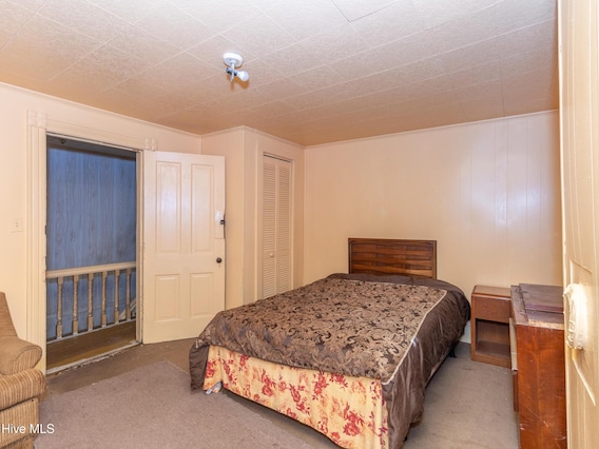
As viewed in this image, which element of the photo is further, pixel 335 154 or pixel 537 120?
pixel 335 154

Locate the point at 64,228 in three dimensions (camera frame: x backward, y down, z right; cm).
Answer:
(-392, 4, -286)

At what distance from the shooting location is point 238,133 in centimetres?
377

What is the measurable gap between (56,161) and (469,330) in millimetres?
5161

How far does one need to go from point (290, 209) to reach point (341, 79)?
7.47ft

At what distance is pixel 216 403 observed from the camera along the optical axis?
2.38 meters

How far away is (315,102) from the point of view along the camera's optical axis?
299 centimetres

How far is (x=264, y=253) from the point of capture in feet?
13.4

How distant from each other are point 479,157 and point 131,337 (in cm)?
446

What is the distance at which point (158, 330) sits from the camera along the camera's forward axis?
11.9 ft

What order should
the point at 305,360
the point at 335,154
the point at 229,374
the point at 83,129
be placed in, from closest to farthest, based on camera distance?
the point at 305,360, the point at 229,374, the point at 83,129, the point at 335,154

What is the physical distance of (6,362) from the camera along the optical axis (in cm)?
199

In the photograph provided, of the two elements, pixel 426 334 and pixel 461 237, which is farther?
pixel 461 237

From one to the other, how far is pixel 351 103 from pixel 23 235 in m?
3.08

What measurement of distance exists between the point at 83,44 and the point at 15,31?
334 mm

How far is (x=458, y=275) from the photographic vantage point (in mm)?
3651

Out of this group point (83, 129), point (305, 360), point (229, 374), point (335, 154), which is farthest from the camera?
point (335, 154)

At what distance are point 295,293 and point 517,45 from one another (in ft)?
8.37

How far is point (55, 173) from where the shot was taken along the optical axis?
385 centimetres

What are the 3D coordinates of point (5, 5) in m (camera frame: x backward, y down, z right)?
(-1.64, -1.12, -1.50)

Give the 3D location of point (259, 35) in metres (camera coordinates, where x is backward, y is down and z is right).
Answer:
(-1.91, -1.12, -0.23)

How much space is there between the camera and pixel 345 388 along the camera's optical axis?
189 centimetres

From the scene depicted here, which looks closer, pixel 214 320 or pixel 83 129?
pixel 214 320
